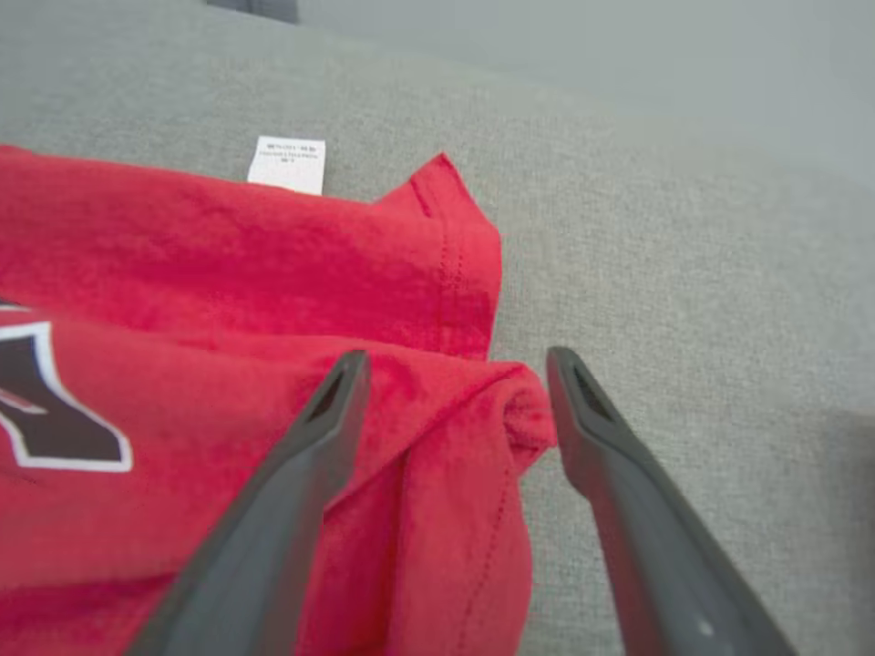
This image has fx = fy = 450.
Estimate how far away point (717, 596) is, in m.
0.055
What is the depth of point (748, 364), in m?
0.180
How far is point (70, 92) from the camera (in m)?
0.183
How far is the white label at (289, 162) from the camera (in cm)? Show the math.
Physical span ≈ 2.7 cm
Edge pixels: (254, 156), (324, 168)
Apparent span = √((324 - 254)² + (168 - 156)²) = 71 px
Distance from the camera = focal length · physical span / apparent span = 450 · 2.7 / 71 = 17.1 cm
